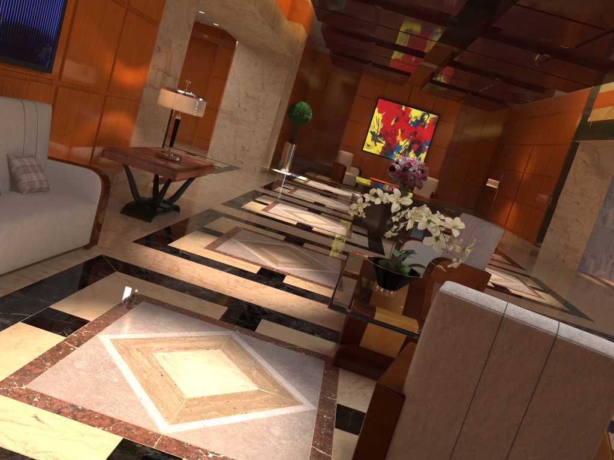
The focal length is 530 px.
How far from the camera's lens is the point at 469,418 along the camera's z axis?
5.28ft

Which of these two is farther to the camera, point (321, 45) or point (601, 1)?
point (321, 45)

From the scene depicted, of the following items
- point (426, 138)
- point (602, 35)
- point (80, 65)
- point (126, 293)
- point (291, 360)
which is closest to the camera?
point (291, 360)

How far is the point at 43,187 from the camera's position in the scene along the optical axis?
3407 mm

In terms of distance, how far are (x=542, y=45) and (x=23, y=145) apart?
6903 millimetres

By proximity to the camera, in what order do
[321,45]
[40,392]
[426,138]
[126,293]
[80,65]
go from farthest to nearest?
[321,45]
[426,138]
[80,65]
[126,293]
[40,392]

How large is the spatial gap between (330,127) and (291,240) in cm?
1322

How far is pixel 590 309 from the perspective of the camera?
7.62 metres

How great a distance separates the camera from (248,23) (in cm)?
920

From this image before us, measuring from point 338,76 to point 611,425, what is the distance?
646 inches

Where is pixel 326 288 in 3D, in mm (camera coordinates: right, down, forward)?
(171, 706, 4674)

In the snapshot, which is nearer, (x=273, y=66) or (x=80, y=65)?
(x=80, y=65)

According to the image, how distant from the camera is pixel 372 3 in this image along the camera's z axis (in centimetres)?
783

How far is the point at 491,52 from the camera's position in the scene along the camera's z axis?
8440 mm

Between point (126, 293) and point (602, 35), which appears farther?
point (602, 35)

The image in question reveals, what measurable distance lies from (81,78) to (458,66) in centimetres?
807

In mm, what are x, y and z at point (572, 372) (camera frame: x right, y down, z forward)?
(732, 450, 1462)

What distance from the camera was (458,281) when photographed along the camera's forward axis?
4.43 meters

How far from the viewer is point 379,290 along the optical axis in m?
3.18

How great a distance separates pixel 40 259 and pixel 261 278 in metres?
1.75

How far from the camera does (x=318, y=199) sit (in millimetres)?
10723

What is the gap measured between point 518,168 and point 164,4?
12319 millimetres

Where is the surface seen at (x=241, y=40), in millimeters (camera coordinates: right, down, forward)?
(-1460, -3746, 11811)
